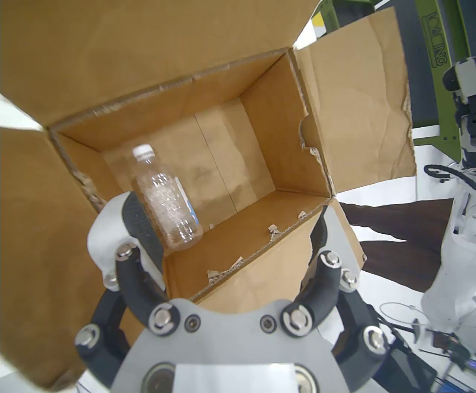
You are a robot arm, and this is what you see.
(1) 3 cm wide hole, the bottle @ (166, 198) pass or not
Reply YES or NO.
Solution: NO
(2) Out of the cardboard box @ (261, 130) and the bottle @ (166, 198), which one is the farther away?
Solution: the cardboard box
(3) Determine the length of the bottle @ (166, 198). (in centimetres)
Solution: 18.7 cm
